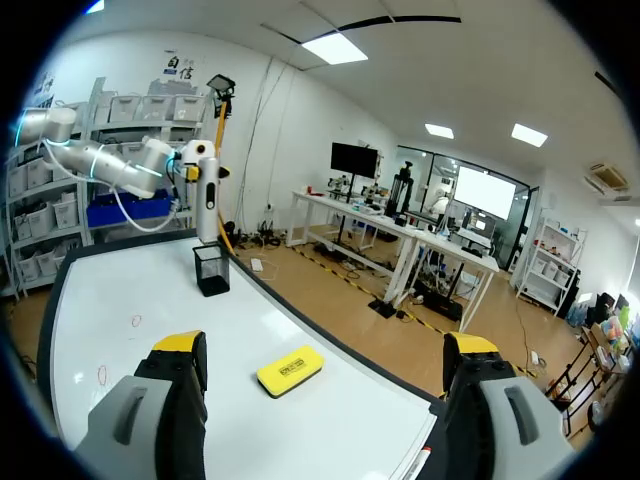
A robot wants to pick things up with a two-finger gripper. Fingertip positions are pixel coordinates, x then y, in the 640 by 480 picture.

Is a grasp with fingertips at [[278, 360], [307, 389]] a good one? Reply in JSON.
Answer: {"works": true}

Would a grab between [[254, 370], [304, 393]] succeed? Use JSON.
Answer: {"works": true}

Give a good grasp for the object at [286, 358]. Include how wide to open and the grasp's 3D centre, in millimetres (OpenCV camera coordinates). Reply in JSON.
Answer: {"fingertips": [[265, 363], [303, 395]], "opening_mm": 85, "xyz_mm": [-66, 211, 277]}

